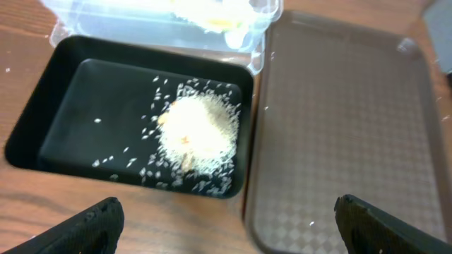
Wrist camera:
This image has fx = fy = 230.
Along the approach axis only, how far from the fingertips to the brown tray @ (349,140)?
A: 6.4 inches B: 9.3 inches

B

Quick one: lateral offset from the jaws to the brown tray?
A: 7.4 inches to the left B: 7.4 inches to the right

B

